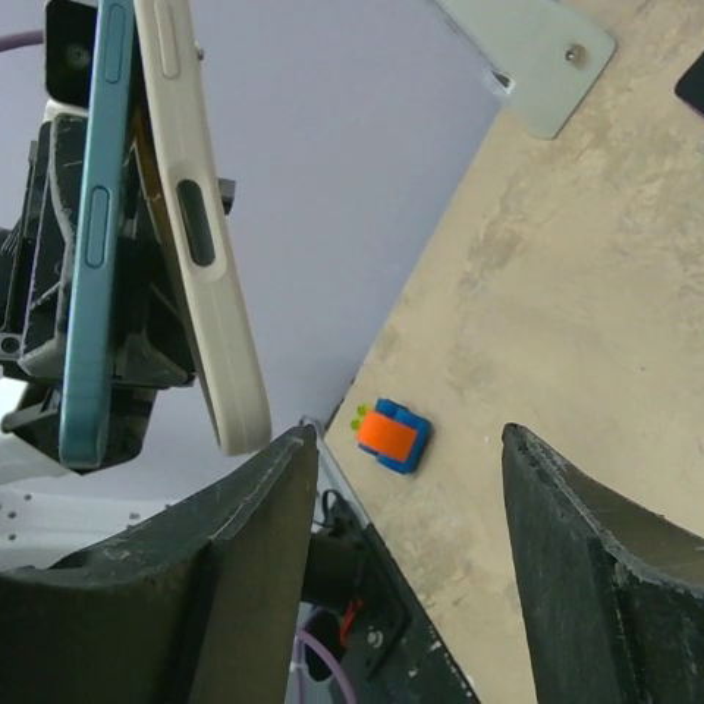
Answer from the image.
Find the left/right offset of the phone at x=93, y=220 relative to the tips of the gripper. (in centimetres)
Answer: Best guess: 6.5 centimetres to the left.
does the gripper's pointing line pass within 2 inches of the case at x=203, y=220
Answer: no
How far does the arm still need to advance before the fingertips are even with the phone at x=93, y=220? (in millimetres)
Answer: 31 millimetres along the approach axis.
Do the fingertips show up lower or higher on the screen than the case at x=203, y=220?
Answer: The fingertips are lower in the photo.
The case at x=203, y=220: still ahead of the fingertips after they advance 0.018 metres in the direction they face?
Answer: yes
